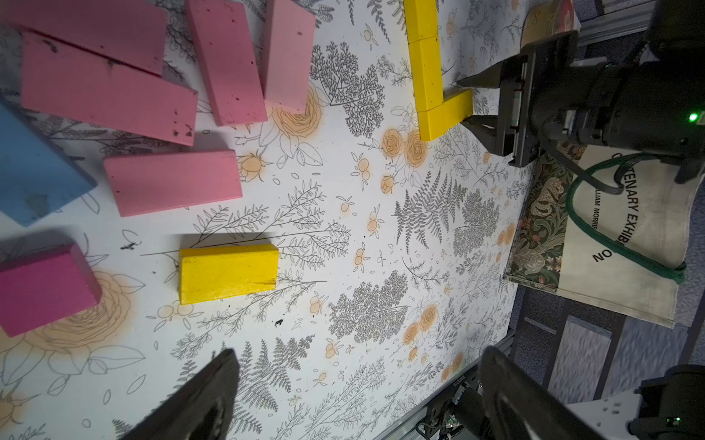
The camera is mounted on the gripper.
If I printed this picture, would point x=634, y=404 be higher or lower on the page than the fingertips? Lower.
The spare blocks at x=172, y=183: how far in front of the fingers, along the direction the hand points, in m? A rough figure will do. 0.07 m.
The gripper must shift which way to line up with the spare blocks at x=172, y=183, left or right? Left.
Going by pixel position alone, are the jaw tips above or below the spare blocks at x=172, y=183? Below.
